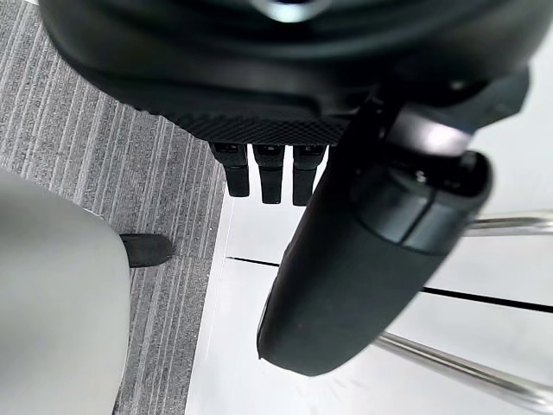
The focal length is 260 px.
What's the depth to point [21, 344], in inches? 4.8
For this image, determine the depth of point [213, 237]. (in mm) 642
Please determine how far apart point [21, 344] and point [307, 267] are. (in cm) 15.7
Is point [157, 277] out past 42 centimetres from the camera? yes
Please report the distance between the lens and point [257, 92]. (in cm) 5.1
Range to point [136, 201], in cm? 57.0
